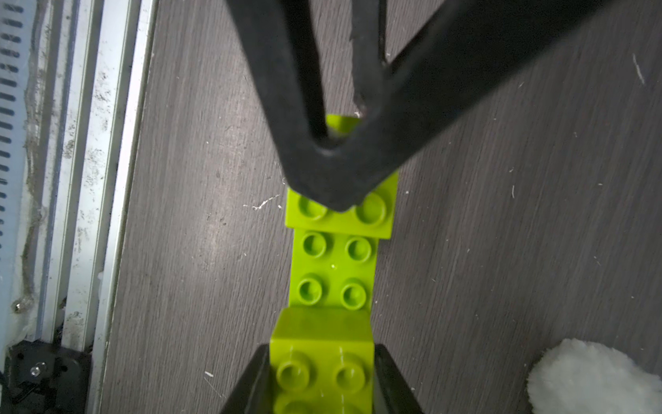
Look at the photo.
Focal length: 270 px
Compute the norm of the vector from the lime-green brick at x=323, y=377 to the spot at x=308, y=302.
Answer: 22 mm
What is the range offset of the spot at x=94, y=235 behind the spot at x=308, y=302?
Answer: 136 mm
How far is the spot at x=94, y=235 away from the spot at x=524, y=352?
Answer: 387 mm
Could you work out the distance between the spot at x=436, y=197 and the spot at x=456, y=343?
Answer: 120 mm
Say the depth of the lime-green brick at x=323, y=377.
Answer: 80 mm
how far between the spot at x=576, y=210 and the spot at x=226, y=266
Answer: 294 mm
